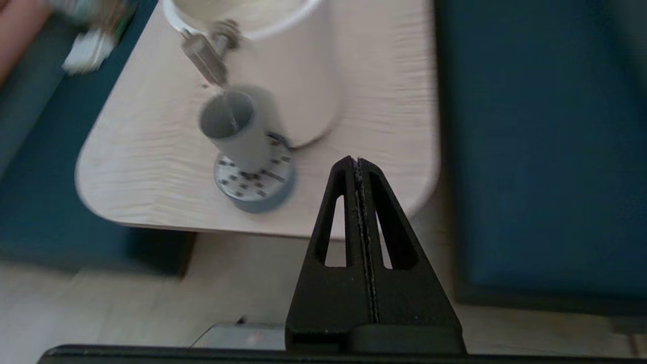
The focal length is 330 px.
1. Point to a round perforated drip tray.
[255, 180]
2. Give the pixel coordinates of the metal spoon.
metal spoon not found
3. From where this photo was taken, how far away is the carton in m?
carton not found
